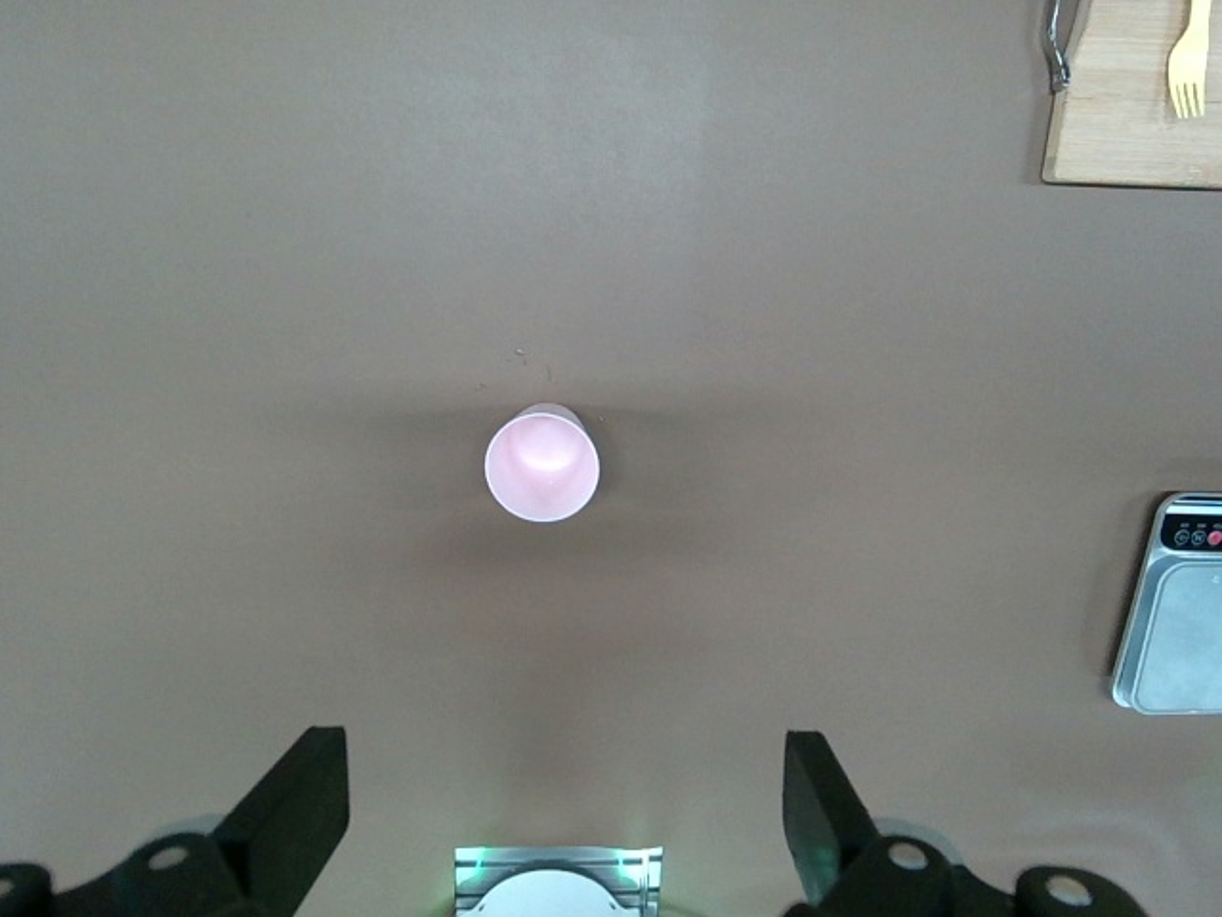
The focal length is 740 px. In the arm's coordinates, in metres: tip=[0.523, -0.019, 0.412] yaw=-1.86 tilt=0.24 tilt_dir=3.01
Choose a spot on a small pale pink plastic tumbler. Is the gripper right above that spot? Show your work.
Small pale pink plastic tumbler: pixel (545, 465)
Where the gripper would land: (580, 371)
Offset right in the image ≈ -0.029 m
Offset up in the image ≈ -0.065 m
Image right, in the arm's axes = (cos(yaw), sin(yaw)) = (cos(-1.86), sin(-1.86)) = (-0.285, -0.958)
Image up, in the arm's axes = (-sin(yaw), cos(yaw)) = (0.958, -0.285)
Move = offset right * image right + offset up * image up = -0.029 * (-0.285, -0.958) + (-0.065) * (0.958, -0.285) = (-0.054, 0.046) m
Target = tip + move = (0.523, -0.019) + (-0.054, 0.046) = (0.469, 0.027) m
Distance to move = sqrt((-0.054)^2 + 0.046^2) = 0.071 m
Lined up (within 0.02 m)? 0.071 >= 0.02, so no
